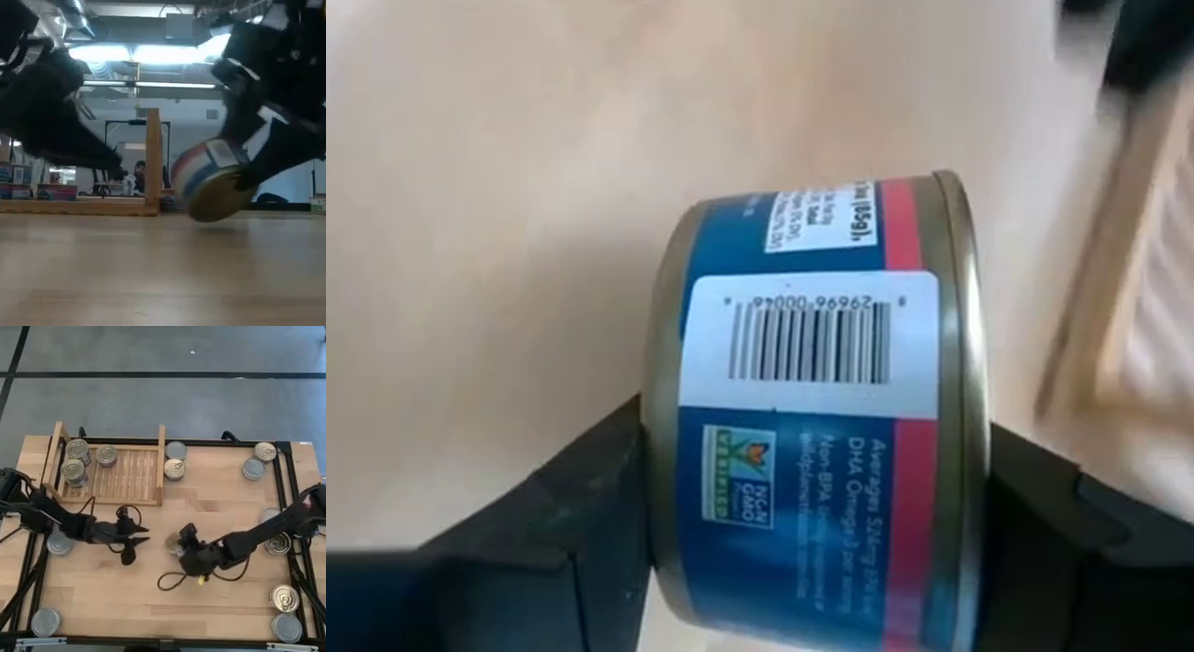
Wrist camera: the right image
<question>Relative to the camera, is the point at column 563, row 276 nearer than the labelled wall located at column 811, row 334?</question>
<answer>no</answer>
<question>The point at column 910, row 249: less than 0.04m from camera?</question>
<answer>no</answer>
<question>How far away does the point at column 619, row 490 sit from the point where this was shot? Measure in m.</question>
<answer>0.073m</answer>
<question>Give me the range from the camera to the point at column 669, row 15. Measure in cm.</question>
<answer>14.4cm</answer>
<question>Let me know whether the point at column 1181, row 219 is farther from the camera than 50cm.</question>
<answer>no</answer>
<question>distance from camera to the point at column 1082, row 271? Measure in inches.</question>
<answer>10.7in</answer>
